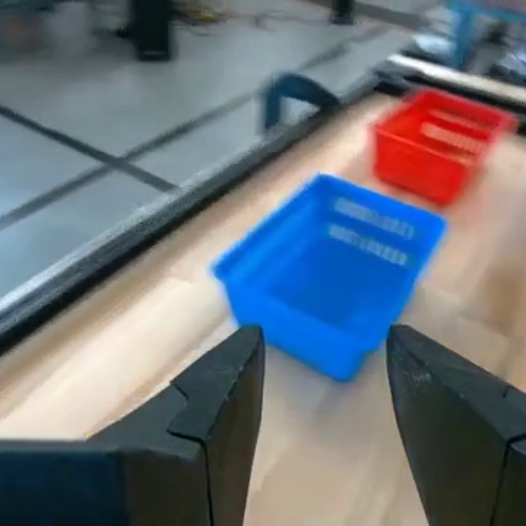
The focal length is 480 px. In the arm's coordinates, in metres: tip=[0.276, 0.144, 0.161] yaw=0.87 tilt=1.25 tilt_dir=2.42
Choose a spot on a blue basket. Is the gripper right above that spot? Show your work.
Blue basket: pixel (328, 278)
Where the gripper would land: below the image
Gap right in the image ~ 0.031 m
Gap up in the image ~ 0.219 m
Image right, in the arm's axes = (cos(yaw), sin(yaw)) = (cos(0.87), sin(0.87)) = (0.645, 0.764)
Image up, in the arm's axes = (-sin(yaw), cos(yaw)) = (-0.764, 0.645)
Move = gap right * image right + gap up * image up = 0.031 * (0.645, 0.764) + 0.219 * (-0.764, 0.645) = (-0.147, 0.165) m
New position = tip + move = (0.276, 0.144) + (-0.147, 0.165) = (0.129, 0.309) m
Length of the move = sqrt((-0.147)**2 + 0.165**2) = 0.221 m
Lined up (within 0.02 m)? 0.221 >= 0.02, so no
